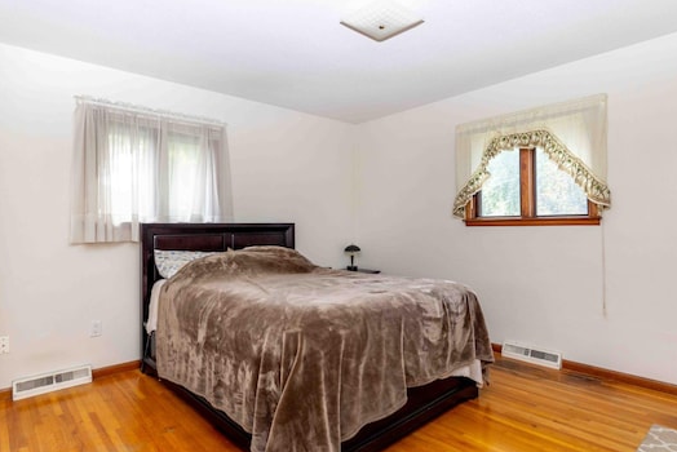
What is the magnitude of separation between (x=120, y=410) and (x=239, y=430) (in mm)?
974

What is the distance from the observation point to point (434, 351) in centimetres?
234

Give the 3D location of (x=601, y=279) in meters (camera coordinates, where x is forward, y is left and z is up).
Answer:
(3.20, -2.00, -0.41)

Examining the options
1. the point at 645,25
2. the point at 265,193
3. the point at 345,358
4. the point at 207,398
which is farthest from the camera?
the point at 265,193

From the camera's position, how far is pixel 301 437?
5.30 ft

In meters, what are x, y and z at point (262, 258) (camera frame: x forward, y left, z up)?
(3.27, 0.62, -0.27)

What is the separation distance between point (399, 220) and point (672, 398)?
2.65 m

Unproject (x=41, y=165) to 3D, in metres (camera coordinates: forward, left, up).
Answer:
(2.82, 2.12, 0.43)

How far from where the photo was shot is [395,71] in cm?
341

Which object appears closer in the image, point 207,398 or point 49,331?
point 207,398

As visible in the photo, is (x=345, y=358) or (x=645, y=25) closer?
(x=345, y=358)

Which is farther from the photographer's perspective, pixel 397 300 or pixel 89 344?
pixel 89 344

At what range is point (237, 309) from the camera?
209 centimetres

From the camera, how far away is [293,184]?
14.5 feet

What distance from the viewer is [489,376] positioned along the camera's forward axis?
3.06 metres

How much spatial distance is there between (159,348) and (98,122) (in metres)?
1.76

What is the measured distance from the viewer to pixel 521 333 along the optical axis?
3.63 meters

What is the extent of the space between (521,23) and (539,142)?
1.10 metres

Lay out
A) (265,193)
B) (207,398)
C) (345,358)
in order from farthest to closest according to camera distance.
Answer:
(265,193)
(207,398)
(345,358)

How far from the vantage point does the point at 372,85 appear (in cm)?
372

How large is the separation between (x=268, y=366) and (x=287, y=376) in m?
0.12

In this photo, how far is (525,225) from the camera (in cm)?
362

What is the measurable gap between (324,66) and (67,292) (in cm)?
261
